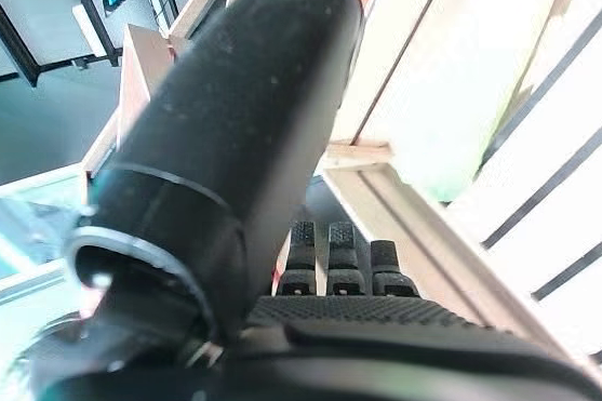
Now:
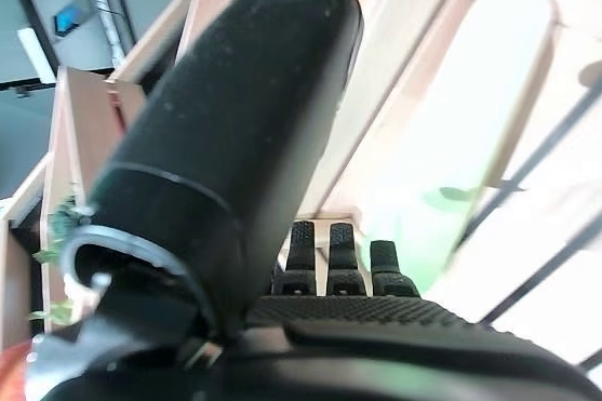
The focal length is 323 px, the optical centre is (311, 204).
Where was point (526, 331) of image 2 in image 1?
[538, 233]
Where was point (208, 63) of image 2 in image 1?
on the gripper
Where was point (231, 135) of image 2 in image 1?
on the gripper
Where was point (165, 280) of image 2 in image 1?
on the gripper
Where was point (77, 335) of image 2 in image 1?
on the gripper
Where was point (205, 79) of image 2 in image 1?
on the gripper
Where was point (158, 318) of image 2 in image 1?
on the gripper
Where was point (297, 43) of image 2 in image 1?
on the gripper
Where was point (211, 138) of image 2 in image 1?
on the gripper
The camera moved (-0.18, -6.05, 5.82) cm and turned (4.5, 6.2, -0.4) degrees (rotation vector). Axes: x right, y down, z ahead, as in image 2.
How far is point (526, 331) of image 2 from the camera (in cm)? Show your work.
Match in image 1: (538, 233)
Lens distortion: small
Without the rotation = (538, 233) rotated by (-4.5, -6.2, 0.4) degrees = (491, 257)
Disparity in y = 257 - 331 = -74 px
Pixels from centre = 257 - 204 = 53 px
Depth = (focal length × move down - pixels from centre × move ahead) / disparity = (323 × (-6.05) - 53 × 5.82) / (-74) = (-1954.15 - 308.46) / (-74) = -2262.61 / (-74) = 30.6 cm
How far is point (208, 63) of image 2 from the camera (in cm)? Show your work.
Match in image 1: it moves with the camera, so can't triangulate
Estimated depth ≈ 6.5 cm
